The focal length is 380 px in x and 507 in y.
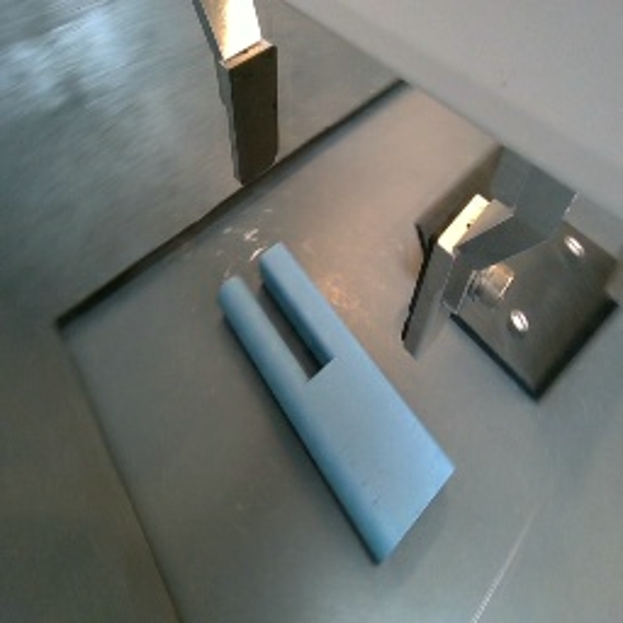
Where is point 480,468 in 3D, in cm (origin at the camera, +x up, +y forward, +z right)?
(-6.5, 21.2, 9.9)

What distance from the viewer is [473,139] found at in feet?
1.127

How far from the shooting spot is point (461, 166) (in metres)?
0.328

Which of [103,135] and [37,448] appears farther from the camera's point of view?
[103,135]

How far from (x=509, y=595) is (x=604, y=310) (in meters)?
0.162

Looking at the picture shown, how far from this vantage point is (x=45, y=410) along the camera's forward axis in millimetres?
196

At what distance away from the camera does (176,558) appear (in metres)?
0.189

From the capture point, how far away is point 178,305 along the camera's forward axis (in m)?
0.258

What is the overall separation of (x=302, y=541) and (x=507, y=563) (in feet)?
0.339

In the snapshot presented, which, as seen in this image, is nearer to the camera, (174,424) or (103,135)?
(174,424)

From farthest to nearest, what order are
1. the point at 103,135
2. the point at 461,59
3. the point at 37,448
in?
the point at 103,135
the point at 37,448
the point at 461,59

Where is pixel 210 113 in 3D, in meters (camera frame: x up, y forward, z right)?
(0.113, 0.284, -0.070)

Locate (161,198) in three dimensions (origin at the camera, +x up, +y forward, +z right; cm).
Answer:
(6.2, 26.9, -10.1)

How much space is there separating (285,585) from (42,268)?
20.4 centimetres

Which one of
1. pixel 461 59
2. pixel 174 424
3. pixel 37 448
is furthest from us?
pixel 174 424

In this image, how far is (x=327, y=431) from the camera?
0.199m

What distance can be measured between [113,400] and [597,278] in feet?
1.070

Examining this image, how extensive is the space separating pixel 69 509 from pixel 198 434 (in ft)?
0.222

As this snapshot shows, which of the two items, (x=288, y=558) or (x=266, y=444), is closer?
(x=288, y=558)

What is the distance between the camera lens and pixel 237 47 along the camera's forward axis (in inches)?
4.99

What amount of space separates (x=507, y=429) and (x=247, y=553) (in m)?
0.156

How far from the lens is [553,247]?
0.907ft

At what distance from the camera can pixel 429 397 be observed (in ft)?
0.755
